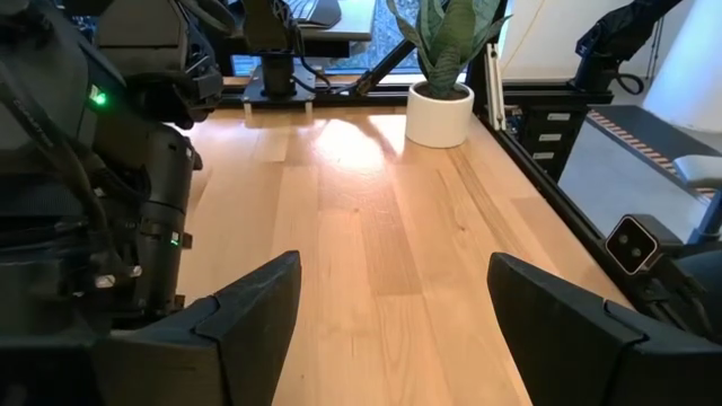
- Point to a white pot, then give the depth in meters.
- <438, 111>, 0.521 m
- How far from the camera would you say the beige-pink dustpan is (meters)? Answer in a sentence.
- This photo doesn't show any beige-pink dustpan.
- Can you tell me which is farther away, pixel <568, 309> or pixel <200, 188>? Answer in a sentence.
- Between pixel <568, 309> and pixel <200, 188>, the greater distance from the camera belongs to pixel <200, 188>.
